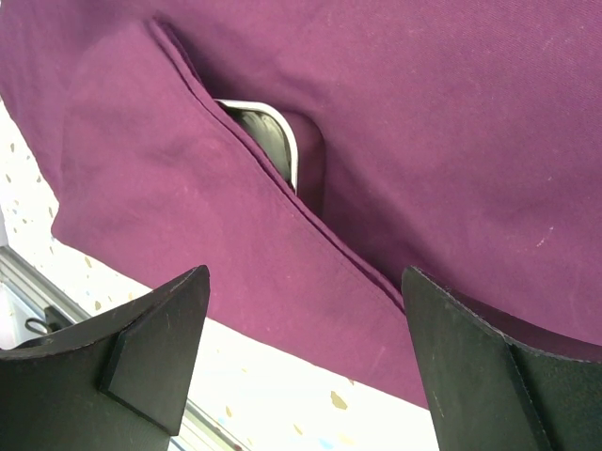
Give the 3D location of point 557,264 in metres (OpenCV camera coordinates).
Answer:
(0.129, 0.017, 0.190)

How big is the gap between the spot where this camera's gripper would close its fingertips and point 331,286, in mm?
70

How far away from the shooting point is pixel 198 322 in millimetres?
133

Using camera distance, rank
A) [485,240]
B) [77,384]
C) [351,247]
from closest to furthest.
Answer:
[77,384]
[485,240]
[351,247]

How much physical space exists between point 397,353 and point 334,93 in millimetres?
162

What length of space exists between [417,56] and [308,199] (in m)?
0.101

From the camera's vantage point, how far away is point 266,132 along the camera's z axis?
214 millimetres

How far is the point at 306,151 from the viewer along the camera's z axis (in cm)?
22.0

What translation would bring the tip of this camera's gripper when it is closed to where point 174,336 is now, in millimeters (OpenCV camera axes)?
(-39, 14, -39)

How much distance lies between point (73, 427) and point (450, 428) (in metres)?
0.089

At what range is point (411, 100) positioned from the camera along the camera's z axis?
0.206m

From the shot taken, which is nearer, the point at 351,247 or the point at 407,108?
the point at 407,108

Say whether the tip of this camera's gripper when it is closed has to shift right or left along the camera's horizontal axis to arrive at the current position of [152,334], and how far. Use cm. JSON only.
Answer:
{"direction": "left", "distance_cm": 3.9}

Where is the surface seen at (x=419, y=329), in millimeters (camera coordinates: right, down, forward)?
(38, 34, 126)

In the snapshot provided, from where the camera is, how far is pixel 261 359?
1.144 feet

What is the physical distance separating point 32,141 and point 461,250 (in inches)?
21.07

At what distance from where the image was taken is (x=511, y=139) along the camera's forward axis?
18.5cm

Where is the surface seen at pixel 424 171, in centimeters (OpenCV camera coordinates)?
(6.7, -3.5, 21.4)

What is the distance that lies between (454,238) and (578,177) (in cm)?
6.7

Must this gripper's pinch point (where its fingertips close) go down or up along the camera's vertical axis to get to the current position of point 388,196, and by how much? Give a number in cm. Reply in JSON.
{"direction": "up", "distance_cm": 3.9}

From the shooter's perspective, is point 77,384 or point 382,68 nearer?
point 77,384

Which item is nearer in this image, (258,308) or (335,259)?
(335,259)

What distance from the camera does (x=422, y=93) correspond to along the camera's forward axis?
202 mm

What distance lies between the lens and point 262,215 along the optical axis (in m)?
0.227

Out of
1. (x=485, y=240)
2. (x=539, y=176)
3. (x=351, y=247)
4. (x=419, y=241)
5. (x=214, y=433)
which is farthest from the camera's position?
(x=214, y=433)

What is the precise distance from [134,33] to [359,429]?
34.5 cm

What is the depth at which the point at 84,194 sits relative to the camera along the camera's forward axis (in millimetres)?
347
